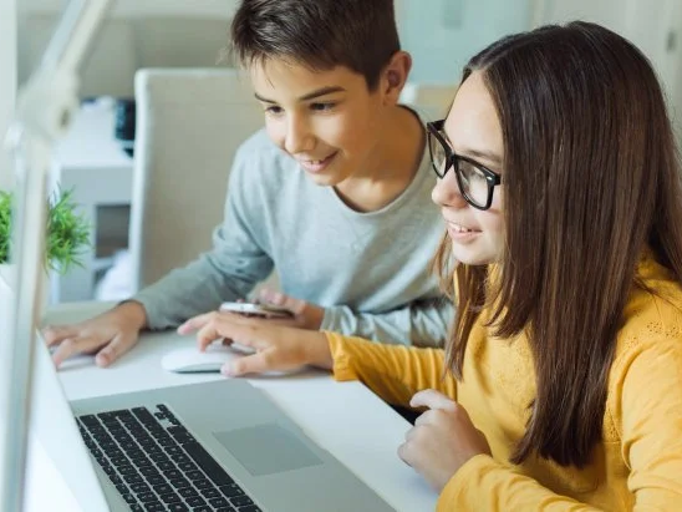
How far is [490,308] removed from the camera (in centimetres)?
112

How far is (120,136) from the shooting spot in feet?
7.65

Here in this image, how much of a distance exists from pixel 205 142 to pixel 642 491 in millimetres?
1244

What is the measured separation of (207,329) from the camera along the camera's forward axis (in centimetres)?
130

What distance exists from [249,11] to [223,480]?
2.09 ft

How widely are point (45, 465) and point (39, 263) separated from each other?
0.57 metres

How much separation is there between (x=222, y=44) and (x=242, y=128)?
869 millimetres

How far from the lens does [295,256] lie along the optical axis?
156 centimetres

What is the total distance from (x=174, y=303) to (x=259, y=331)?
0.64 feet

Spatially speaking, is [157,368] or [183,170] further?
[183,170]

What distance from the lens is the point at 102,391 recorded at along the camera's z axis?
3.91ft

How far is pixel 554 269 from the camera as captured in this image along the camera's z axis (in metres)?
0.97

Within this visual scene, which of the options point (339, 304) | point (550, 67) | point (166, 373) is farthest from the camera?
point (339, 304)

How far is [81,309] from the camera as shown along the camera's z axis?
4.72ft

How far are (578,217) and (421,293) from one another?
0.58m

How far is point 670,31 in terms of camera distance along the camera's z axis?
3937mm

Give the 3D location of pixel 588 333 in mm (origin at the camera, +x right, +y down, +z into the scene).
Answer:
(233, 73, 974)

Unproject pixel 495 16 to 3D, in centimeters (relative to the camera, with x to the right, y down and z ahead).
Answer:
(52, -81, 349)

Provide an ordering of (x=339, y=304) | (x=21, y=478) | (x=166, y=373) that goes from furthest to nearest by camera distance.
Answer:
(x=339, y=304)
(x=166, y=373)
(x=21, y=478)

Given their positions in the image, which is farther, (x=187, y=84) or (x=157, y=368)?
(x=187, y=84)

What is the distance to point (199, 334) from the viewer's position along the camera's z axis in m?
1.30

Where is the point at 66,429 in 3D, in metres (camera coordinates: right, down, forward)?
(-0.21, 0.13, 0.80)

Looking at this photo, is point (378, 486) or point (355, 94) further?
point (355, 94)
